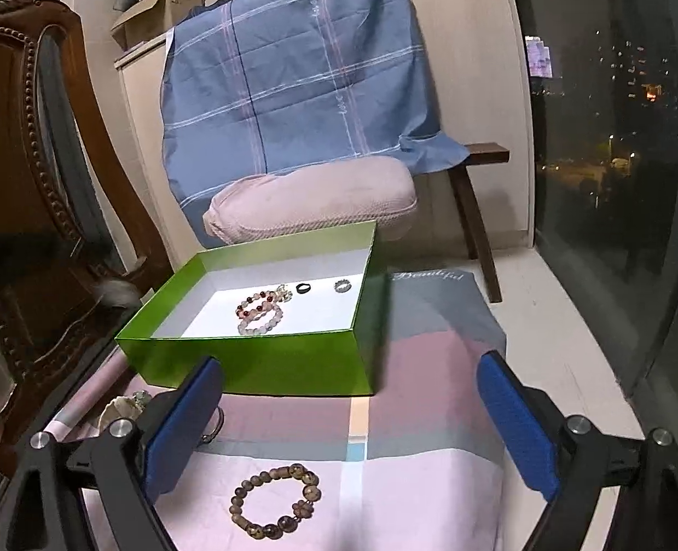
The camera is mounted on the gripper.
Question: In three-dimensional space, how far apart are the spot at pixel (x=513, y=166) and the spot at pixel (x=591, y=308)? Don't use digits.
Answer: fifty-seven centimetres

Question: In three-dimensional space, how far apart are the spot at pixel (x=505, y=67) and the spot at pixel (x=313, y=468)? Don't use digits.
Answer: one hundred twenty-one centimetres

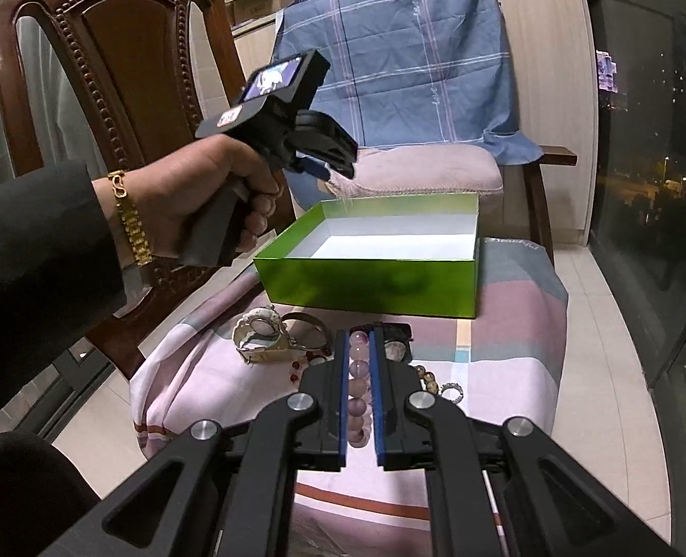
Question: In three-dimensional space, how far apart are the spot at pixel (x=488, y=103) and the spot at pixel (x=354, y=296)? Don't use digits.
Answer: ninety-seven centimetres

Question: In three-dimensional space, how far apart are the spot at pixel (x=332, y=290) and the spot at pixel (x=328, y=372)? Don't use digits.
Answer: twenty-eight centimetres

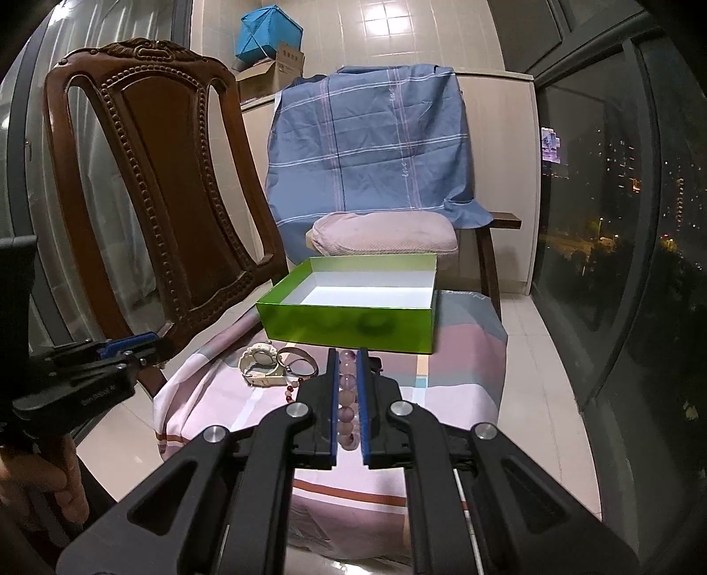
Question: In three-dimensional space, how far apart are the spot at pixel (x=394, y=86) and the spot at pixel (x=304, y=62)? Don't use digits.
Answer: eighty-seven centimetres

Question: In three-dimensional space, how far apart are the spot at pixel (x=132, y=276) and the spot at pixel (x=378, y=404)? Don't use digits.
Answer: one hundred eighty-six centimetres

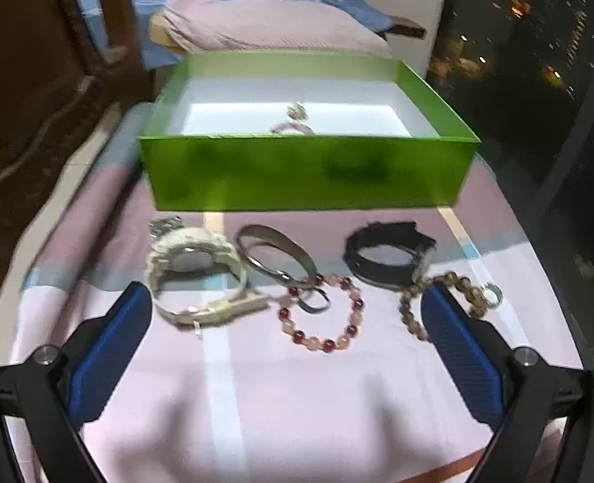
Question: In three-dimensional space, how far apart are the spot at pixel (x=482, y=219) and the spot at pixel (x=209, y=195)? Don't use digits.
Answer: twenty-five centimetres

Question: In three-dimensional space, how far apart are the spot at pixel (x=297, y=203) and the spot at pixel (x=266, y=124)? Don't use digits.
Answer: fifteen centimetres

